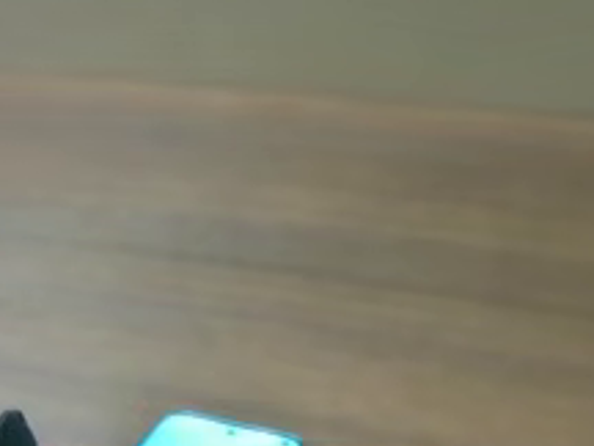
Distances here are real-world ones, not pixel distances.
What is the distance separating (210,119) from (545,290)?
337mm

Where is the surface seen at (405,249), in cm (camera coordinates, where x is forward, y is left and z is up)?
(51.4, -6.4, -1.5)

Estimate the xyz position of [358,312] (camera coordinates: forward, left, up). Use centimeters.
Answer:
(47.2, -3.4, -4.6)

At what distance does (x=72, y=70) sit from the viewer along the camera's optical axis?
0.818m

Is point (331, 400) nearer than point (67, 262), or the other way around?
point (331, 400)

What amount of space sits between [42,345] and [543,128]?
35.5cm

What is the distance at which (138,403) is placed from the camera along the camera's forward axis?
1.439 feet

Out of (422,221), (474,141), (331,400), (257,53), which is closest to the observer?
(331,400)

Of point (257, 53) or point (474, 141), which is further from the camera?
point (257, 53)

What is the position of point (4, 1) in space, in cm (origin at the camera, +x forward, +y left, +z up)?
(80.9, 24.5, 19.1)

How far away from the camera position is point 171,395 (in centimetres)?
44.0

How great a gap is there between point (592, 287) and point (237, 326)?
185 millimetres

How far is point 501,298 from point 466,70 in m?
0.252

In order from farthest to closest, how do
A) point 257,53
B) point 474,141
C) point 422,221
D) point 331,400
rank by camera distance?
point 257,53
point 474,141
point 422,221
point 331,400

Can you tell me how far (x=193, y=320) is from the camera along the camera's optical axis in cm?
48.8

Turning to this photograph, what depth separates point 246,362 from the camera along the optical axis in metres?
0.451

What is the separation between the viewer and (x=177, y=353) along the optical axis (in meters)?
0.467

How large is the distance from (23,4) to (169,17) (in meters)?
0.140

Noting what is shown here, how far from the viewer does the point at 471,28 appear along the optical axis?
25.17 inches

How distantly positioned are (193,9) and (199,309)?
32.4cm

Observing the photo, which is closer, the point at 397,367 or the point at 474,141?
the point at 397,367

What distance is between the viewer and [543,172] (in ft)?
1.879

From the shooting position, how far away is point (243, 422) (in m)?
0.415
